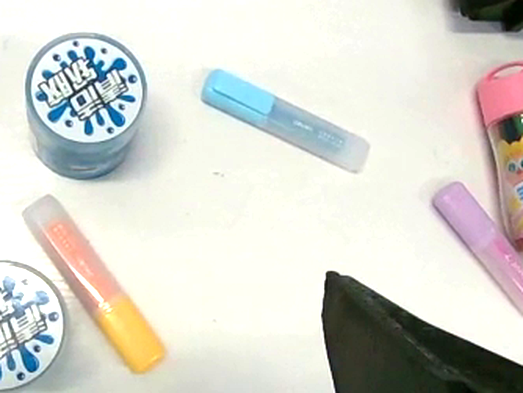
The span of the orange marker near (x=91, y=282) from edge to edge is 0.023 metres.
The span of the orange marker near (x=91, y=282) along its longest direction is 0.117 metres.
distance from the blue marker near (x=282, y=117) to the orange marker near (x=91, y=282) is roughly 0.162 metres
